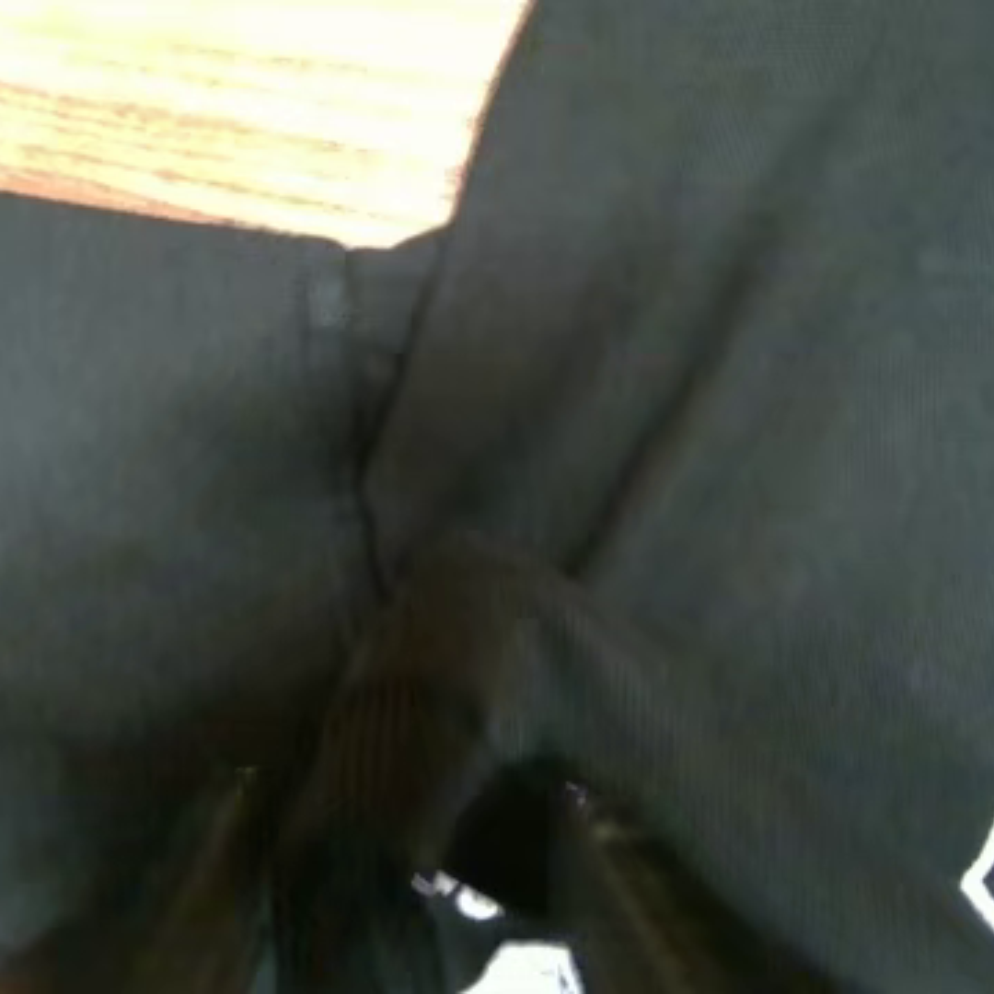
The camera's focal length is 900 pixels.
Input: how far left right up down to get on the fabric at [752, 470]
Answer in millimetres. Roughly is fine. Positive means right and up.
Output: [51, 17]
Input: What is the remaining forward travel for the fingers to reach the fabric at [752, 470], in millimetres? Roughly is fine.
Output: 51
